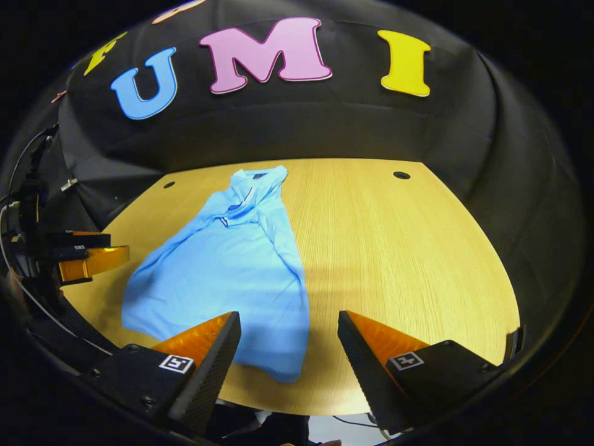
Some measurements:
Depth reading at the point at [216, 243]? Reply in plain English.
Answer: Relative to the camera, the point at [216, 243] sits at a depth of 13.8 in.
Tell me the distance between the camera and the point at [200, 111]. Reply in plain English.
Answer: Relative to the camera, the point at [200, 111] sits at a depth of 19.8 in.
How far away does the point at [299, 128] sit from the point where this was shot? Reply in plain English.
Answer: The distance from the camera to the point at [299, 128] is 22.4 in.
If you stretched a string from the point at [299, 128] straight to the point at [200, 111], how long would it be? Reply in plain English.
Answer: The vector from the point at [299, 128] to the point at [200, 111] has a length of 13.4 in.
